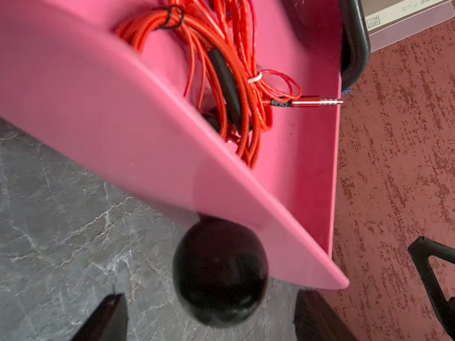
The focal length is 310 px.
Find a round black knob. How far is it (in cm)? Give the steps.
Pixel: (220, 259)
Endpoints: (173, 263), (266, 283)
Span in pixels = √((266 - 173)² + (283 - 263)²) = 95 px
Actual span ≈ 2.8 cm
Depth = focal length · actual span / span in pixels = 310 · 2.8 / 95 = 9.1 cm
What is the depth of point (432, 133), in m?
0.608
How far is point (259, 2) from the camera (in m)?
0.179
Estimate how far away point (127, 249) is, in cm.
22.0
